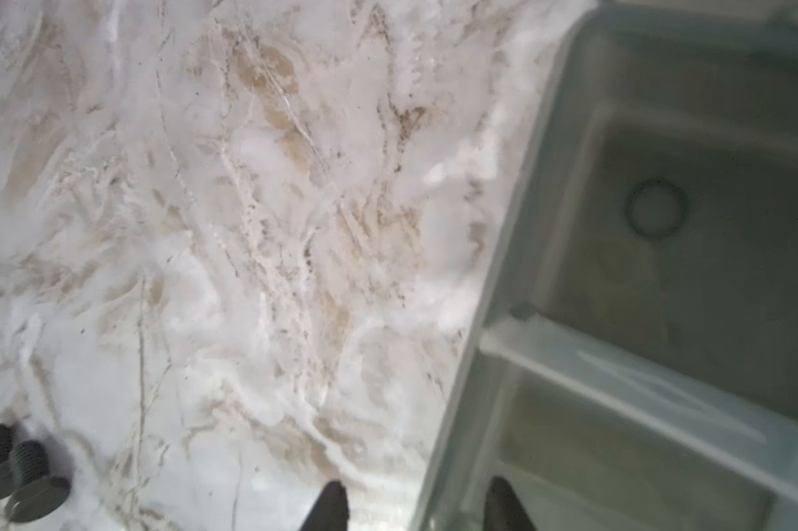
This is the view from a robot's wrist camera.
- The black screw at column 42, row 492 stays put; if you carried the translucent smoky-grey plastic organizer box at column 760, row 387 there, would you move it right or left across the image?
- Left
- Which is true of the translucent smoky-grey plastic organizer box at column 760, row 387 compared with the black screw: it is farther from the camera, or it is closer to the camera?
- Closer
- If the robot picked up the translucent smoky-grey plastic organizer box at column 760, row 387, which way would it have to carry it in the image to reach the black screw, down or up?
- Down
